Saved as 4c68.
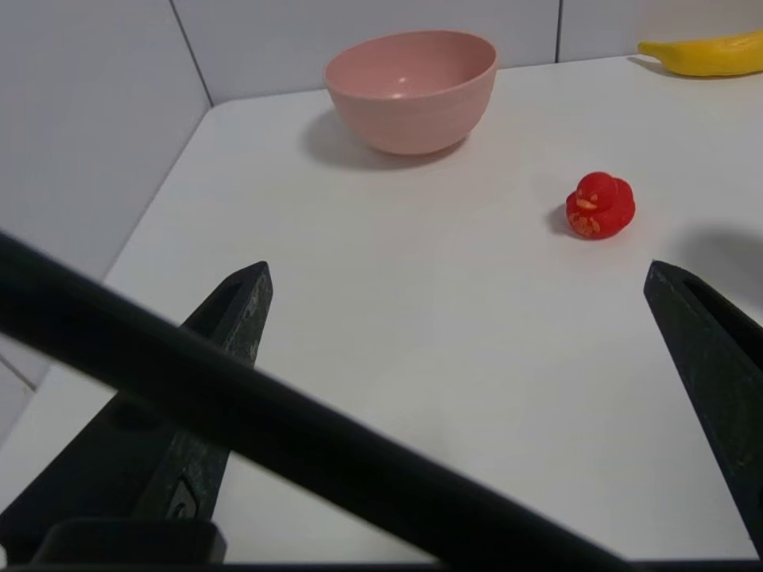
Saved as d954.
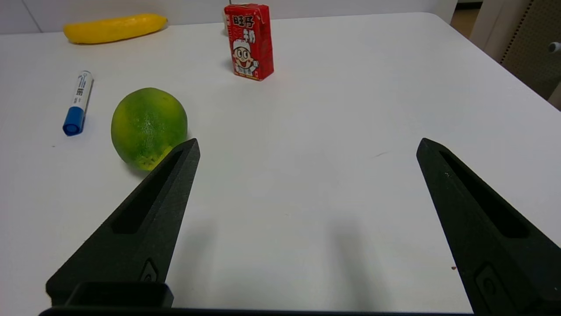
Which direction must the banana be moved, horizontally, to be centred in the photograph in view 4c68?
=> Left.
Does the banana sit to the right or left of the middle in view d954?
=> Left.
